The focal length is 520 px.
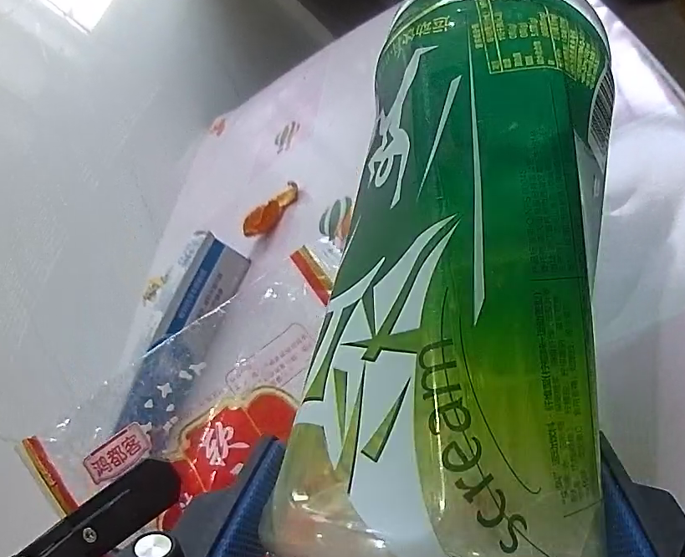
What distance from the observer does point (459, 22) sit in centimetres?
11.9

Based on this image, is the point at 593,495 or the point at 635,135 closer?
the point at 593,495

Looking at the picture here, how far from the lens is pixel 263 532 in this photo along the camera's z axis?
91mm

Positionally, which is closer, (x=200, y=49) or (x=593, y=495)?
(x=593, y=495)

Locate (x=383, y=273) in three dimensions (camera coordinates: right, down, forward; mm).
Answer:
(8, -1, 102)

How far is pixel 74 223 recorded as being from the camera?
0.623 m

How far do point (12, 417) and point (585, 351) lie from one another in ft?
1.916

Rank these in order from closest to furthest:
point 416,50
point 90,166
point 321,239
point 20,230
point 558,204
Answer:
1. point 558,204
2. point 416,50
3. point 321,239
4. point 20,230
5. point 90,166

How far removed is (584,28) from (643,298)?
11.5cm

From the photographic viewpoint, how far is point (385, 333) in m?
0.095

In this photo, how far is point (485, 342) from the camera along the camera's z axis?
3.44 inches

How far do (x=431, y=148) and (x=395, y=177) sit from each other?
1.0 cm

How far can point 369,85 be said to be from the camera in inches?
19.15

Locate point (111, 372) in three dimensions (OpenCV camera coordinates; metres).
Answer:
(-0.291, 0.109, 0.588)

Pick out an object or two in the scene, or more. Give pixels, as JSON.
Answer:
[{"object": "wrapper", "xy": [223, 426]}]

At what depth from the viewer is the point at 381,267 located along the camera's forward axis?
10.3cm

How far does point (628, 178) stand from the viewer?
213mm
